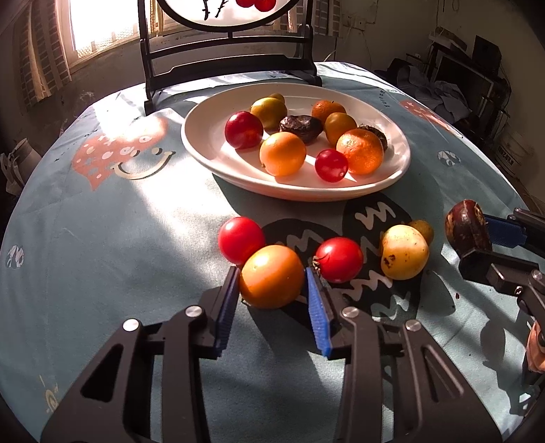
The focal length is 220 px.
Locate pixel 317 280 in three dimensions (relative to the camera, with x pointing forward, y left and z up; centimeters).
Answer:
(10.7, -2.3, -3.0)

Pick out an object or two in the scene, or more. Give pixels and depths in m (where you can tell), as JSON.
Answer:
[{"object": "white plate", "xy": [212, 152], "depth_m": 0.201}, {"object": "orange fruit", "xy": [270, 275], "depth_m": 0.110}, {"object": "round painted panel", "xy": [230, 8]}, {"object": "pale yellow fruit", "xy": [404, 256], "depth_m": 0.119}]

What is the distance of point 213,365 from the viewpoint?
100mm

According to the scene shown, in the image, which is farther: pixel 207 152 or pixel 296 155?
pixel 207 152

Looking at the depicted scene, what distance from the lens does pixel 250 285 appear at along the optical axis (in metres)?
0.112

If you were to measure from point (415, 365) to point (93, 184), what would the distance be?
29.4cm

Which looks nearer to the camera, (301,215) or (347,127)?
(301,215)

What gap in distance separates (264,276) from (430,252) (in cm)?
15.0

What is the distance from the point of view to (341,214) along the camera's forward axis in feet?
0.555

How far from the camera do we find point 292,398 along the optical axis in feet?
0.295

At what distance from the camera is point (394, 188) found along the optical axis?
0.196 metres

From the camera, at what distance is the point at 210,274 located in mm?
136

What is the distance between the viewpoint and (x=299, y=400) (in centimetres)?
8.9

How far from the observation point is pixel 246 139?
19.7cm

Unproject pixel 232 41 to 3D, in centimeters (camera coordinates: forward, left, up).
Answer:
(30.9, 7.9, 35.7)

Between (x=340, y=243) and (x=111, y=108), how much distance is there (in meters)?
0.540

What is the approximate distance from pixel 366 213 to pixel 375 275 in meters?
0.054

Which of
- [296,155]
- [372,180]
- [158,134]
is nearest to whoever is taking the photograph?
[296,155]
